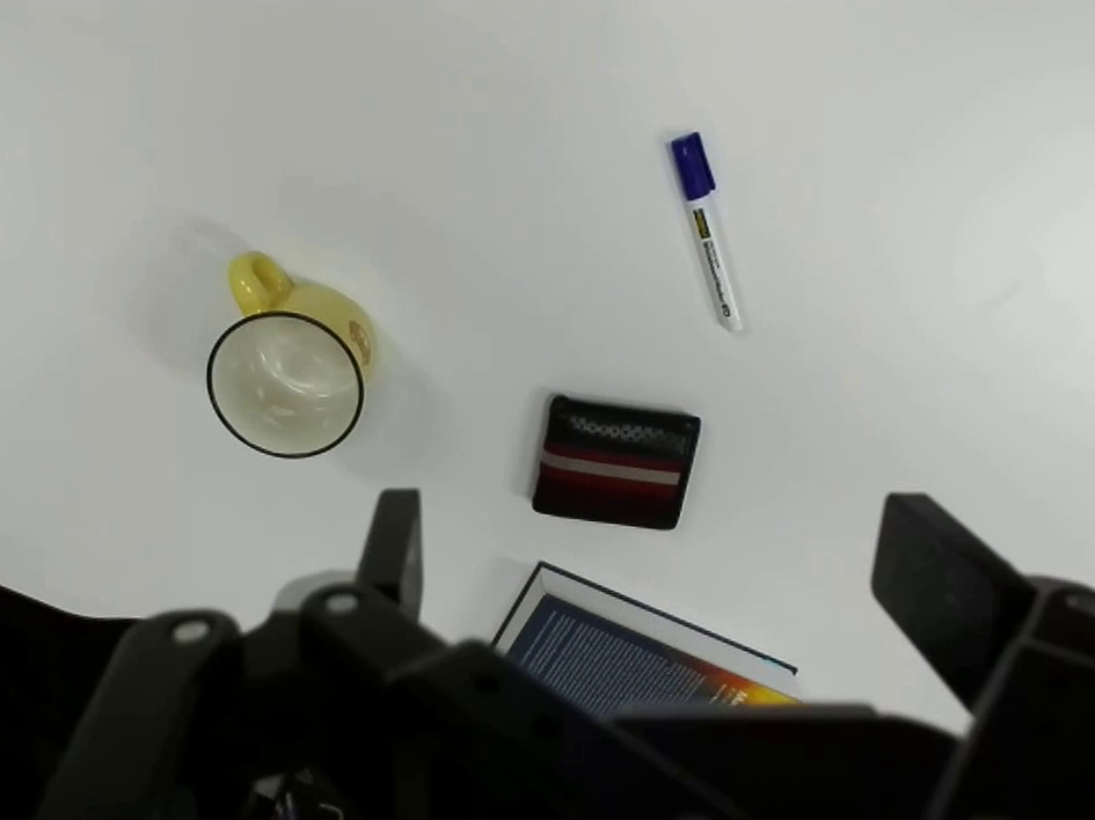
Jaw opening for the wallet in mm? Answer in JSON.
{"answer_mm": 107}

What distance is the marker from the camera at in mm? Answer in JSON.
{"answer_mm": 531}

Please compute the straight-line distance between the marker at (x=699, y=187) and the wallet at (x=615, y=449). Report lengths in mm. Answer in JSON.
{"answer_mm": 185}

